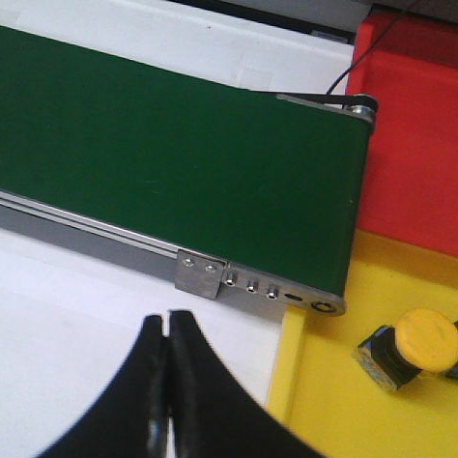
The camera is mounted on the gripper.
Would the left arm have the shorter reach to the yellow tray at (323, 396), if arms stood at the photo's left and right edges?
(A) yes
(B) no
B
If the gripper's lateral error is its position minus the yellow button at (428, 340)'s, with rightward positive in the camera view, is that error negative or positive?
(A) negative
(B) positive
A
